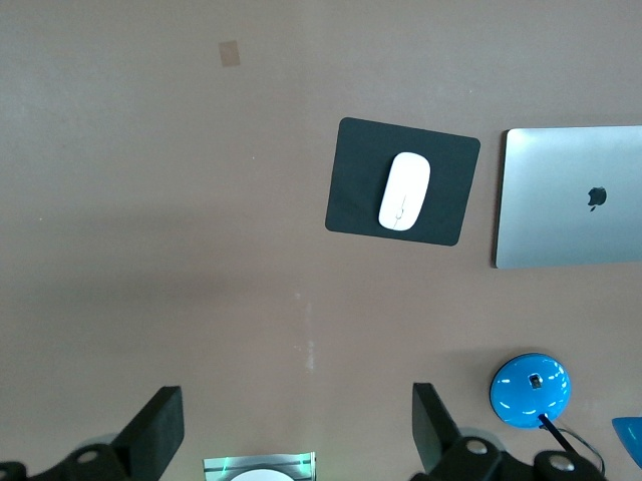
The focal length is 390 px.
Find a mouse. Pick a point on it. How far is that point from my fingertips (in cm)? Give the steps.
Where the fingertips would meet: at (299, 391), depth: about 16.4 cm
Mouse: at (408, 177), depth: about 54.8 cm
Ahead = object depth - fingertip depth = 54.8 - 16.4 = 38.4 cm
Right of the fingertips: about 12.9 cm
Down from the fingertips: about -15.7 cm
Total distance = sqrt(ahead^2 + right^2 + down^2) = sqrt(38.4^2 + 12.9^2 + (-15.7)^2) = 43.4 cm
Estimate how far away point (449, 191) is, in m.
0.572
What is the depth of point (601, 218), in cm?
59.9
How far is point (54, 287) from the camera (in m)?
0.565
